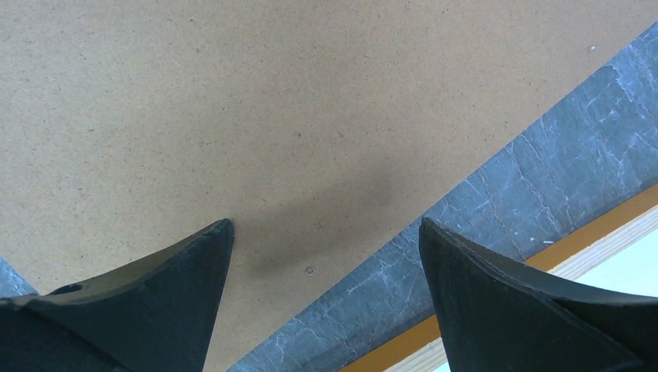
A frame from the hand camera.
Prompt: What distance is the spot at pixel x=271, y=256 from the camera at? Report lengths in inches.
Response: 7

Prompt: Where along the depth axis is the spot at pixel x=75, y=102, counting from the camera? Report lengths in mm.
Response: 136

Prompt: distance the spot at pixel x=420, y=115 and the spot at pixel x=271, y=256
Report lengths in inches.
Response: 4

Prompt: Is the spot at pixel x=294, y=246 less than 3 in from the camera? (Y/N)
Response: N

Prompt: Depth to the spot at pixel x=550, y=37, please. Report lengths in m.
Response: 0.21

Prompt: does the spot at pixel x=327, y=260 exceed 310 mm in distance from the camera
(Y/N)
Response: N

